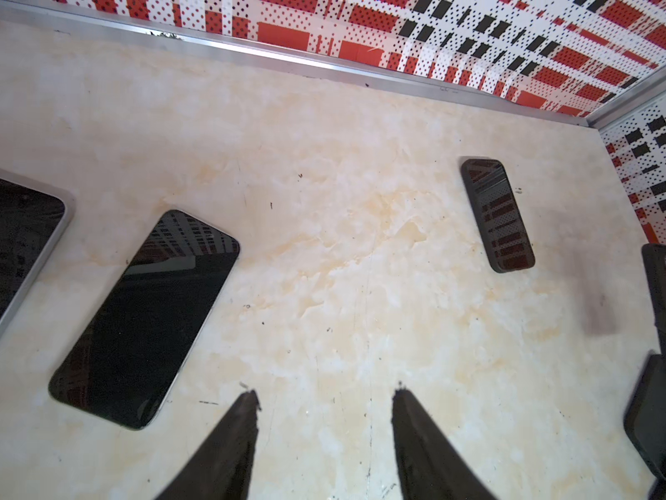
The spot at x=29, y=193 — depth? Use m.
Approximately 0.202 m
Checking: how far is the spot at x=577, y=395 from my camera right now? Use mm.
Approximately 353 mm
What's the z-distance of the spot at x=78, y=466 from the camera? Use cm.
Approximately 18.0 cm
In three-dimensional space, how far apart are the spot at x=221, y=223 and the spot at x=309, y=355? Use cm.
Approximately 13.8 cm
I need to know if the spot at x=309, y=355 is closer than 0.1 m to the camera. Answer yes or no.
No
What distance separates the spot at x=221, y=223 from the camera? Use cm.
Approximately 25.7 cm
